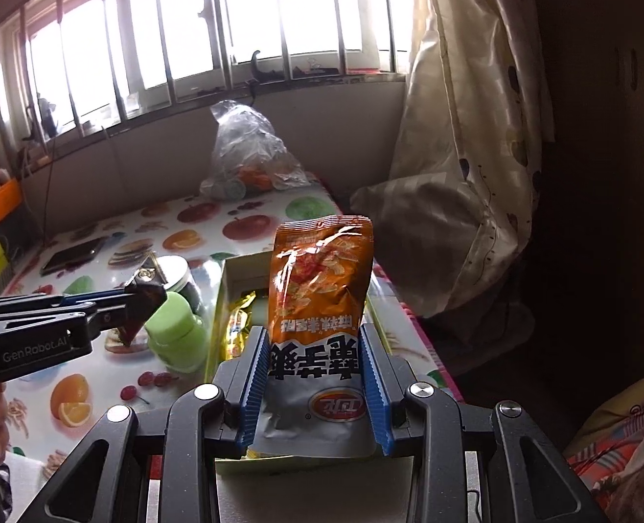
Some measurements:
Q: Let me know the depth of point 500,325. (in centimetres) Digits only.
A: 61.2
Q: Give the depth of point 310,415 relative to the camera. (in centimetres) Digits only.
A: 10.2
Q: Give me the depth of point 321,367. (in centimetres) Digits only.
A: 11.1
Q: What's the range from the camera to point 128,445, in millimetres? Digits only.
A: 53
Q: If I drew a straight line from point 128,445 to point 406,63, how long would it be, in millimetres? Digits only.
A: 842
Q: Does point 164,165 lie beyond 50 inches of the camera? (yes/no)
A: no
